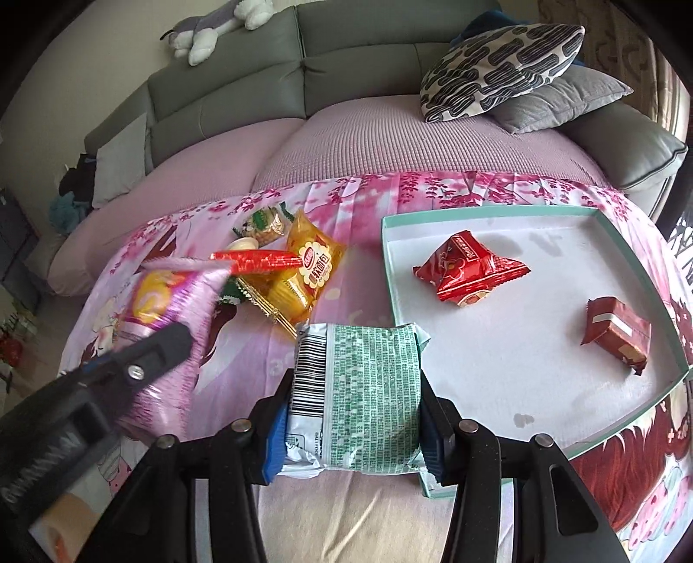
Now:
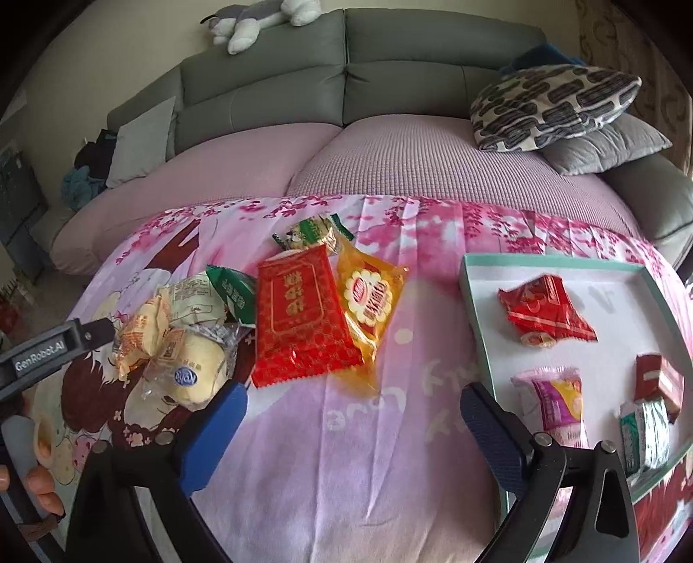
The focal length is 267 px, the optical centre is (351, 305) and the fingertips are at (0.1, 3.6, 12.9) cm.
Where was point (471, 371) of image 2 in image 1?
[391, 319]
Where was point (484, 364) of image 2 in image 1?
[392, 309]
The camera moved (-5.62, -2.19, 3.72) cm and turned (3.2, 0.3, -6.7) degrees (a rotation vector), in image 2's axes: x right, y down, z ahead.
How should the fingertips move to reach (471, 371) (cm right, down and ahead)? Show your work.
Match in image 1: (391, 319)
Lens distortion: too large to triangulate
Depth: about 17.3 cm
Right of the camera: about 8.6 cm
Down from the camera: about 4.7 cm
From the fingertips = (right, down, depth) - fingertips = (8.6, 4.7, 17.3) - (0.1, 3.6, 12.9) = (8.5, 1.1, 4.4) cm
Between the fingers? no
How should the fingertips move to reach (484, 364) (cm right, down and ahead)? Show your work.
Match in image 1: (392, 309)
Lens distortion: too large to triangulate
Depth: about 15.2 cm
Right of the camera: about 8.5 cm
Down from the camera: about 3.8 cm
From the fingertips = (right, down, depth) - fingertips = (8.5, 3.8, 15.2) - (0.1, 3.6, 12.9) = (8.4, 0.2, 2.3) cm
Between the fingers? no
